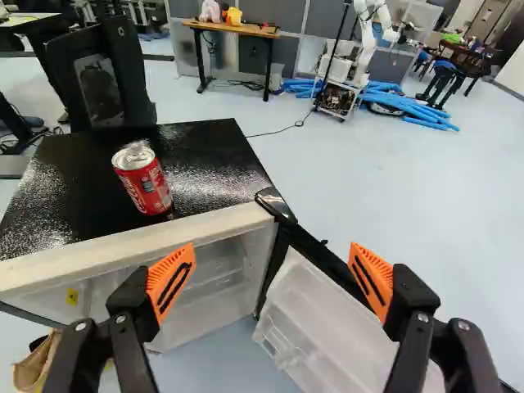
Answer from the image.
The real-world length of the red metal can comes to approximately 115mm.
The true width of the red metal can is 59mm.
